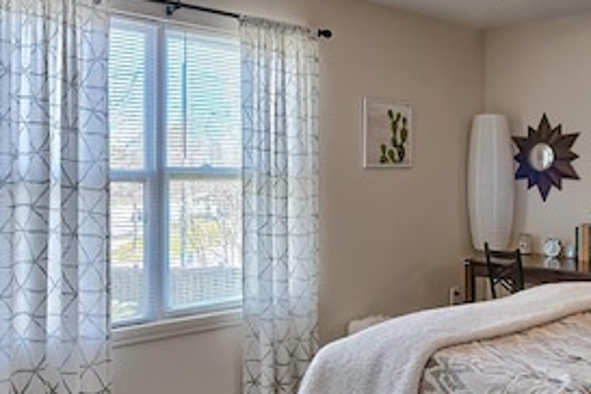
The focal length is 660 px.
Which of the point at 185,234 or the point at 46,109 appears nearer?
the point at 46,109

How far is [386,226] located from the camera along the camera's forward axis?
168 inches

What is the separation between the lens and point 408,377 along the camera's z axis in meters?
1.75

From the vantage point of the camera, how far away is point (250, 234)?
3.56 metres

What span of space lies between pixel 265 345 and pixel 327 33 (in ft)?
5.90

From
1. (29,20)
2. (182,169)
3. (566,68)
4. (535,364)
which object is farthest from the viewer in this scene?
(566,68)

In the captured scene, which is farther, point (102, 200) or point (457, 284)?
point (457, 284)

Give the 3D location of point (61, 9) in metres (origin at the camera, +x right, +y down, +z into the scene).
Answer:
(-0.98, -0.81, 2.90)

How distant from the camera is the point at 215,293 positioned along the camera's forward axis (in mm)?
3537

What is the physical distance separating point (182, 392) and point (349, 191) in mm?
1487

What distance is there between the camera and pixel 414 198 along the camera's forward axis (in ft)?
14.5

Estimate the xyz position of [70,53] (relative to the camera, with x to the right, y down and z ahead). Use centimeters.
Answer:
(-95, -63, 293)

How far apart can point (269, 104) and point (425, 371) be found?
6.95ft

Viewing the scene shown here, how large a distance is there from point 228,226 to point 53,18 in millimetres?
1325

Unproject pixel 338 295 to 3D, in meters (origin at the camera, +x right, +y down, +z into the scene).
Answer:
(0.28, 0.59, 4.01)

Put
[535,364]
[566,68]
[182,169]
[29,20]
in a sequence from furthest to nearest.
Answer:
1. [566,68]
2. [182,169]
3. [29,20]
4. [535,364]

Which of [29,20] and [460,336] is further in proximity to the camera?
[29,20]

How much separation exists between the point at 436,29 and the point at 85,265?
2.84 meters

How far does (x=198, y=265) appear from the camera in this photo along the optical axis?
3474 mm

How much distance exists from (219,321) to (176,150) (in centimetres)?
91

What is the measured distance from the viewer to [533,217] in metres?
4.56

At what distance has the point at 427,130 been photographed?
14.7 feet

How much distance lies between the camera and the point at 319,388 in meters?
1.92
